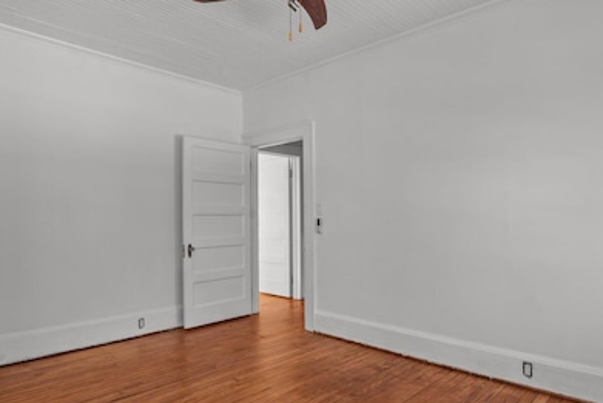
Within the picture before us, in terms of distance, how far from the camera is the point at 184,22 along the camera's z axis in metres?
3.50

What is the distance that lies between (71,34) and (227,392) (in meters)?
3.34

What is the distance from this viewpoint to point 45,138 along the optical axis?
3.76 metres

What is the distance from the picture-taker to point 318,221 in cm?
445

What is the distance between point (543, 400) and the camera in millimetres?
2790

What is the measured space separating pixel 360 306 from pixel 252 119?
265cm

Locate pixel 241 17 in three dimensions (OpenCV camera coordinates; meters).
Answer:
(-0.50, -1.48, 3.43)

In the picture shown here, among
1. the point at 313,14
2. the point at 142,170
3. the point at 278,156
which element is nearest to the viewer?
the point at 313,14

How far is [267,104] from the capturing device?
16.5ft

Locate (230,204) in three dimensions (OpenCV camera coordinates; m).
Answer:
(-0.87, 0.05, 5.01)

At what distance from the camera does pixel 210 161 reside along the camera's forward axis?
4.83 metres

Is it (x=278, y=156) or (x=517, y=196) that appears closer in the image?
(x=517, y=196)

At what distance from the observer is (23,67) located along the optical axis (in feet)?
12.1

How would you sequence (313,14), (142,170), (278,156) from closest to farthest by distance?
(313,14) < (142,170) < (278,156)

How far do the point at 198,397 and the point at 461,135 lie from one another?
2.85 m

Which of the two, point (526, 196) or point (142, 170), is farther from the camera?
point (142, 170)

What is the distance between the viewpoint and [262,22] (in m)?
3.51

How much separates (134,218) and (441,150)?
311 cm

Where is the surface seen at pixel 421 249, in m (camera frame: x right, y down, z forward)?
(1.05, 0.43, 3.65)

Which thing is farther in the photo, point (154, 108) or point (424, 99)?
point (154, 108)

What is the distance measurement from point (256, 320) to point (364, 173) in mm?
2247

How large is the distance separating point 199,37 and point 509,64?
8.51 ft

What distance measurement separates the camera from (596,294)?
2.78m
